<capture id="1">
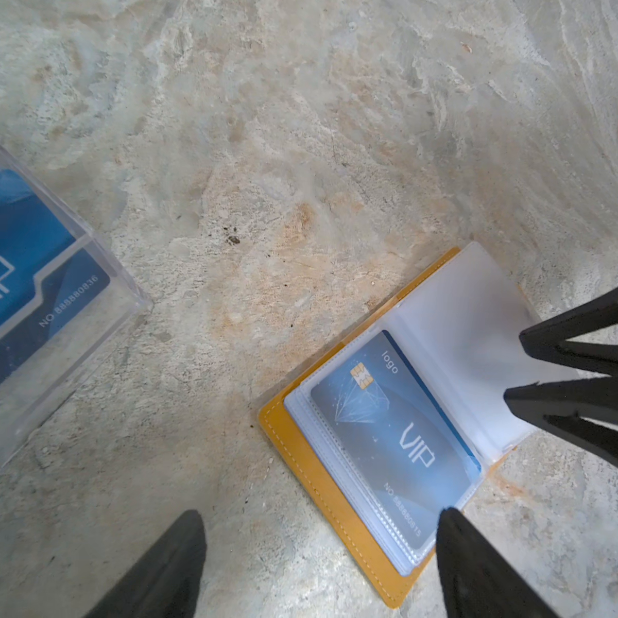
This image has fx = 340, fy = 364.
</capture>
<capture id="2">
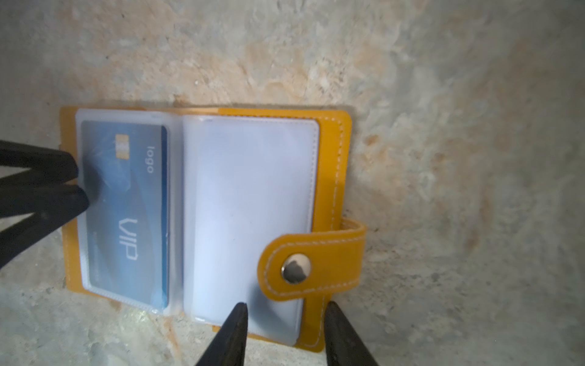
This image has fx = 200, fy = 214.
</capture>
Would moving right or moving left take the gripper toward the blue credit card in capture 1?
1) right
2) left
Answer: 1)
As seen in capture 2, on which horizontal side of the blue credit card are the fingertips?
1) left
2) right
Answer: 2)
